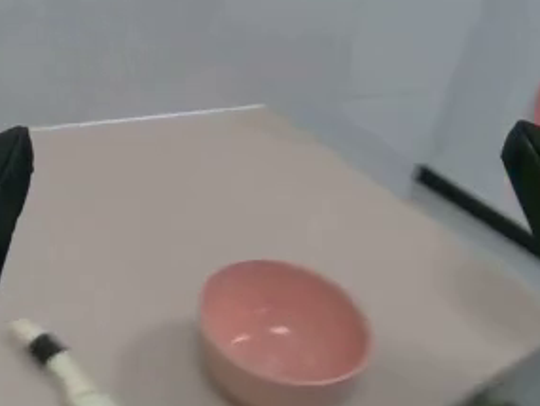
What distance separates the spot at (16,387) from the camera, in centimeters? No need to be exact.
48 cm
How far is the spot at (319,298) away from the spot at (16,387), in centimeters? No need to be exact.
27 cm
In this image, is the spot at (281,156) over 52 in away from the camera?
no
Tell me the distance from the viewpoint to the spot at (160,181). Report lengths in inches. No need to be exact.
33 in
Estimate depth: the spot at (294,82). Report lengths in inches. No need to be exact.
45 in
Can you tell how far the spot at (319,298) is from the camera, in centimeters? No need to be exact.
58 cm
